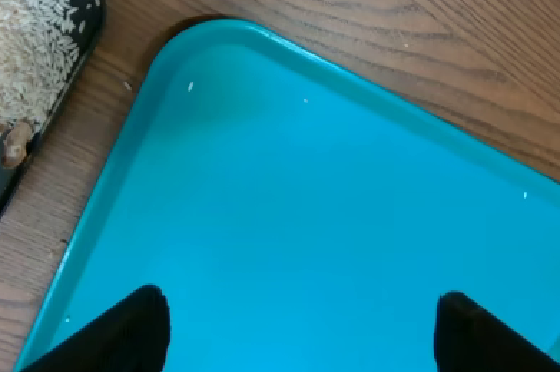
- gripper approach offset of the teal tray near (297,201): 19 centimeters.
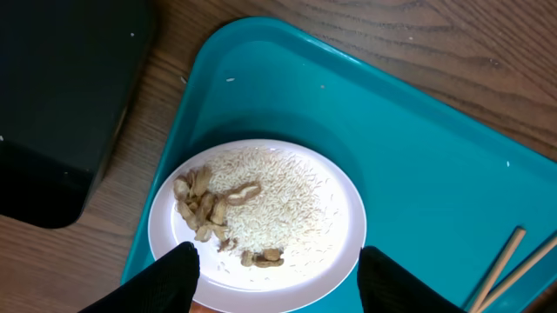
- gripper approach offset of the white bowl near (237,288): 13 centimeters.
